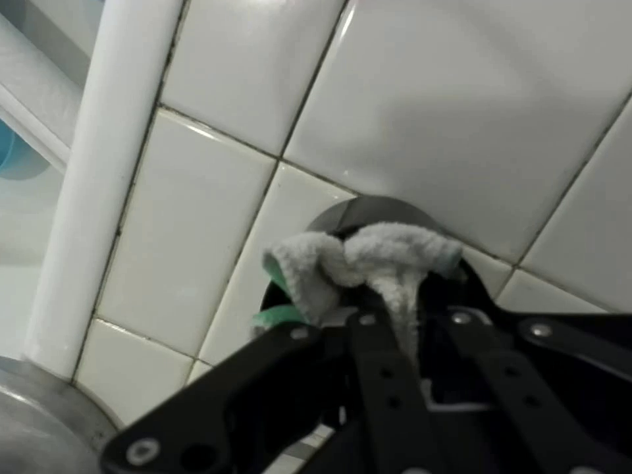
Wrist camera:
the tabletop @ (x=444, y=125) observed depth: 19.5cm
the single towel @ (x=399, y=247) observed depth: 15.4cm
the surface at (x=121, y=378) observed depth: 25.2cm
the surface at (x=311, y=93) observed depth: 19.7cm
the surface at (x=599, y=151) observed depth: 19.2cm
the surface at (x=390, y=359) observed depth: 10.3cm
